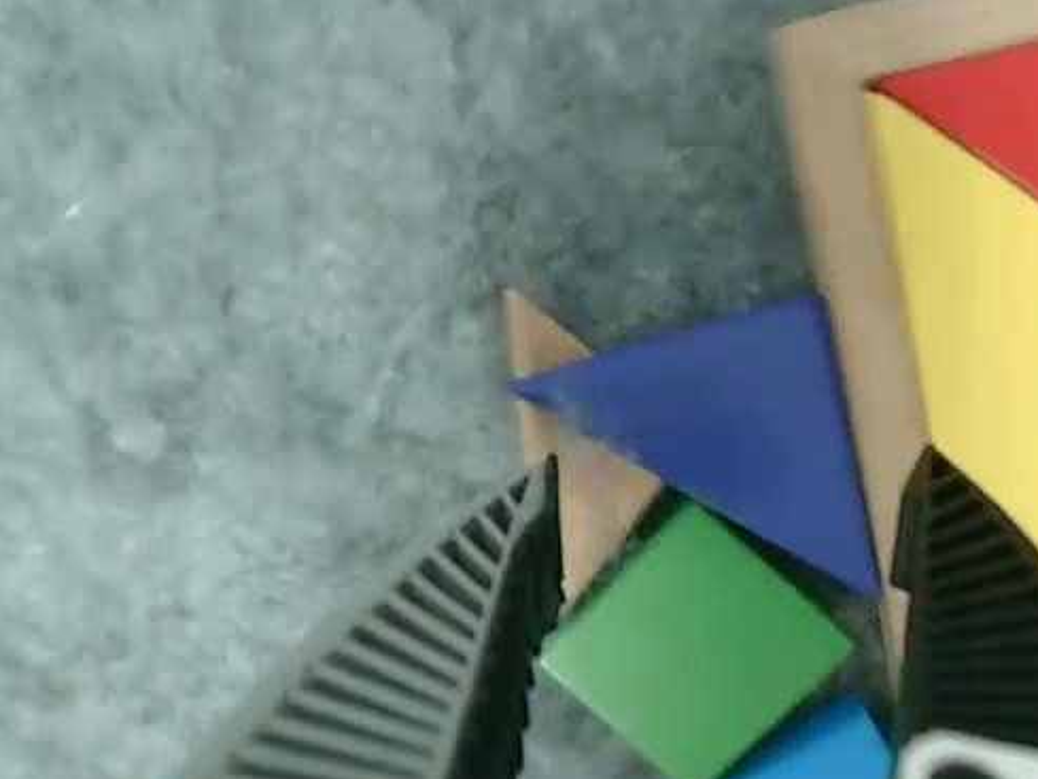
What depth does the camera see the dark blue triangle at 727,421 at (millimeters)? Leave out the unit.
140
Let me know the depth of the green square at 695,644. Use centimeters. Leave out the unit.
14.5
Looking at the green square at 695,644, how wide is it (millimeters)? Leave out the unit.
35
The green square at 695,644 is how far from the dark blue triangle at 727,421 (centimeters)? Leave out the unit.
3.4
